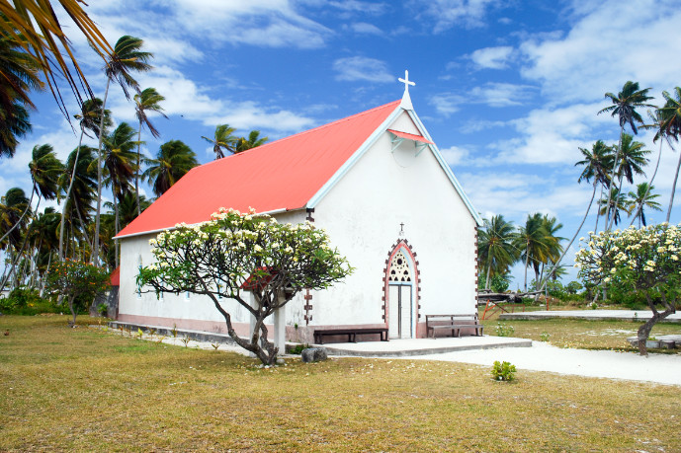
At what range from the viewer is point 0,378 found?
38.8 ft

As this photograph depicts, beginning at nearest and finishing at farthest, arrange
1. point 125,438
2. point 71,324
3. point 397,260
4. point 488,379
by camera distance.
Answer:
1. point 125,438
2. point 488,379
3. point 397,260
4. point 71,324

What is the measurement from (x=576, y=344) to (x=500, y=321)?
1624 cm

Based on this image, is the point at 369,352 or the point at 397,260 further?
the point at 397,260

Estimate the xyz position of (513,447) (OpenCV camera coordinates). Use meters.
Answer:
(2.07, 2.65, 6.93)

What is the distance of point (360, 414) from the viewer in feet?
28.3

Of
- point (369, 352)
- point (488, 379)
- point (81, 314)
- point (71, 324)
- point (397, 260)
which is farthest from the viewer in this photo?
point (81, 314)

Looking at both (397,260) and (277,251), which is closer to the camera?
(277,251)

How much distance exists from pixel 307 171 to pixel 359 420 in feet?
46.1

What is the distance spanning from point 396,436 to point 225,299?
15.6 m

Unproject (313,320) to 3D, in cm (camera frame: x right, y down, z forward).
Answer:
(-85, 299, 1841)

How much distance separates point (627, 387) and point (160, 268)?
1011 centimetres

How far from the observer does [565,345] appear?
19547 millimetres

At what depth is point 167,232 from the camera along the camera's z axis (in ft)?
43.5

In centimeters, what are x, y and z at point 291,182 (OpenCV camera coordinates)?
(-182, -164, 2136)

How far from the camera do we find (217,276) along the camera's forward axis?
13727mm

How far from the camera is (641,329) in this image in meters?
16.4

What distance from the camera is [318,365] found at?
46.5 ft

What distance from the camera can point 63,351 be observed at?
55.7ft

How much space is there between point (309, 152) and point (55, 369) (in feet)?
42.2

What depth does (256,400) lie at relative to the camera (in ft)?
31.8

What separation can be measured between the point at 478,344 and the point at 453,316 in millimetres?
3090

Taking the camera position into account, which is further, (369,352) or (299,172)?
(299,172)
